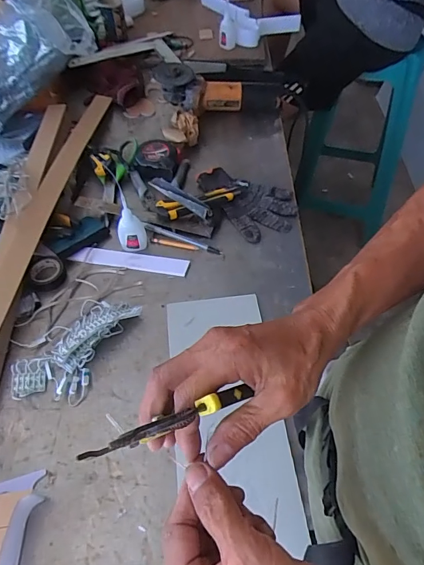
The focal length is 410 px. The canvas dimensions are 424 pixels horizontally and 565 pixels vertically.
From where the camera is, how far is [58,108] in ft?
2.810

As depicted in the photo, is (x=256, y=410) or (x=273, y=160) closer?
(x=256, y=410)

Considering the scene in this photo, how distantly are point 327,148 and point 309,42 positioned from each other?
63.9 centimetres

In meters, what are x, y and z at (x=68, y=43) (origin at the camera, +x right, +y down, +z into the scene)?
(-0.279, -0.464, 0.798)

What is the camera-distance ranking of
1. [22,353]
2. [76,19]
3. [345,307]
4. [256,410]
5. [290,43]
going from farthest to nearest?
1. [290,43]
2. [76,19]
3. [22,353]
4. [345,307]
5. [256,410]

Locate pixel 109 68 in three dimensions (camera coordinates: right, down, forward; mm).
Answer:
(-249, -517, 997)

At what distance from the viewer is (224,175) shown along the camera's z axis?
30.89 inches

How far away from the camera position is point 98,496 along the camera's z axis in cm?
47.1

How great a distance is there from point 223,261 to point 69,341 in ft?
0.888

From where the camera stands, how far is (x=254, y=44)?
43.21 inches

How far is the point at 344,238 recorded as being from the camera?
5.444 feet

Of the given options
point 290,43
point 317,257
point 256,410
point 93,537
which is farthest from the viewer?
point 317,257

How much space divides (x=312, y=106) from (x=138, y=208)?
813 millimetres

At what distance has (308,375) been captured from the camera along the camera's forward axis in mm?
279

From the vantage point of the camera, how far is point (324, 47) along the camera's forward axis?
3.592 feet

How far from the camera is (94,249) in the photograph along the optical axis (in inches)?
27.09

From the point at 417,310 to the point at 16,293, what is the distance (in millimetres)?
558

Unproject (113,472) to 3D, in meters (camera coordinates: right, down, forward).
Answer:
(-0.118, 0.228, 0.486)

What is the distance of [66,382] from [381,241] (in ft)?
1.418

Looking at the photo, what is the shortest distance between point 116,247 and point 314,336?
47.9 cm

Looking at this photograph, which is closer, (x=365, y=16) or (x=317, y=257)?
(x=365, y=16)

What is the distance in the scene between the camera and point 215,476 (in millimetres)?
260

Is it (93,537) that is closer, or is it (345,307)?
(345,307)
